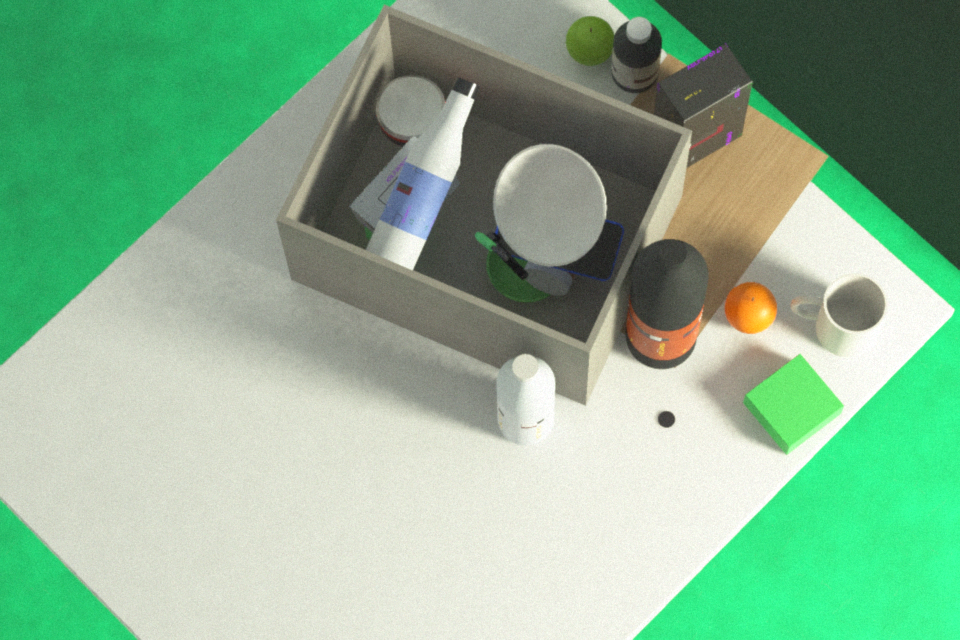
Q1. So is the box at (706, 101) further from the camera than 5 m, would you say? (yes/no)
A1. No

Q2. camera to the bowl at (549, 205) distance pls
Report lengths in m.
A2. Around 3.31 m

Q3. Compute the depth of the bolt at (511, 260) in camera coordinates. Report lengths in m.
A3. Around 3.29 m

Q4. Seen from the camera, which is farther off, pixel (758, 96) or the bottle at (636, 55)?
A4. Pixel (758, 96)

